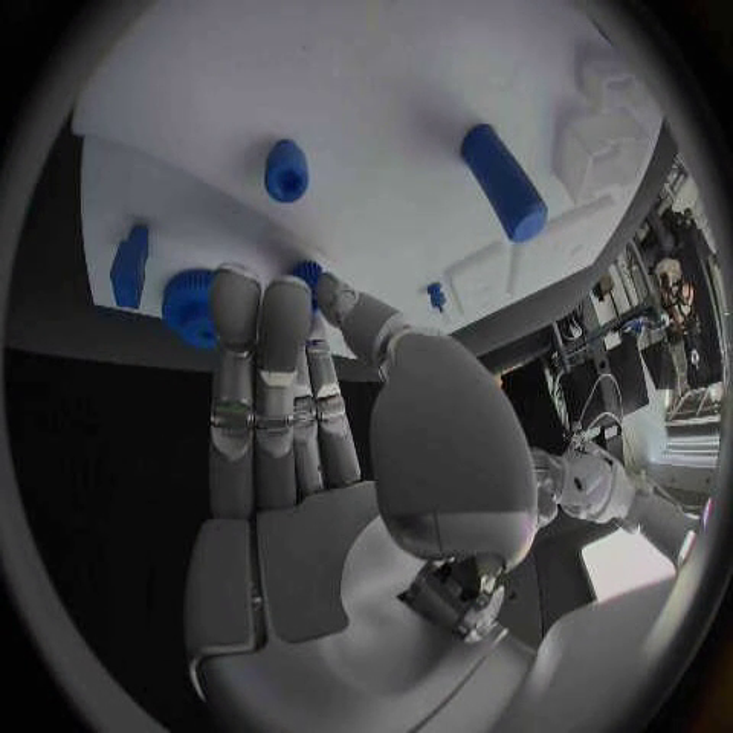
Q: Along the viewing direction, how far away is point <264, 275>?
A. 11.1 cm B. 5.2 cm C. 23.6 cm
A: A
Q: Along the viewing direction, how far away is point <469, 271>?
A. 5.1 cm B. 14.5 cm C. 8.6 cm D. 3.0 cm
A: B
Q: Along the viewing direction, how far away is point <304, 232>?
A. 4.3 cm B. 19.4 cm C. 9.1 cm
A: C
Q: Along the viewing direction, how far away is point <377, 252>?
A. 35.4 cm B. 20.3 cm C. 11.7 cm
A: C
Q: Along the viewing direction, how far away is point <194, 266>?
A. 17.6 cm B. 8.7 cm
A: B
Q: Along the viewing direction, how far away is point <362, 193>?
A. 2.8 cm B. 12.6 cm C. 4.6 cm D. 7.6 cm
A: D
